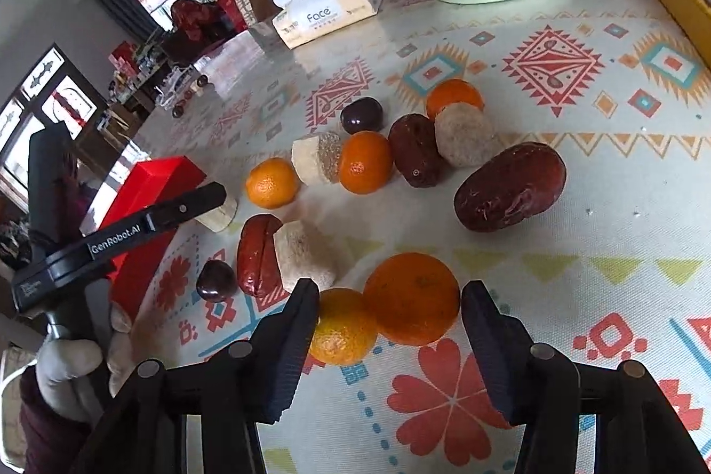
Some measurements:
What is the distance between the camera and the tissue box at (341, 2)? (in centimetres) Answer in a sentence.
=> The range from the camera to the tissue box at (341, 2) is 35.2 centimetres.
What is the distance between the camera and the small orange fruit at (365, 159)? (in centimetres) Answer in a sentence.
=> The range from the camera to the small orange fruit at (365, 159) is 16.7 centimetres.
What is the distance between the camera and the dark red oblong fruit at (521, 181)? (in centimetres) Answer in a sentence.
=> The range from the camera to the dark red oblong fruit at (521, 181) is 12.2 centimetres.
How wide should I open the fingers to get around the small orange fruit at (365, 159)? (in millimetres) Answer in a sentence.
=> To grasp the small orange fruit at (365, 159), the gripper must open about 27 millimetres.
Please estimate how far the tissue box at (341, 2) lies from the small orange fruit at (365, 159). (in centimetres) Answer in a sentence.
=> The distance from the tissue box at (341, 2) to the small orange fruit at (365, 159) is 29.5 centimetres.
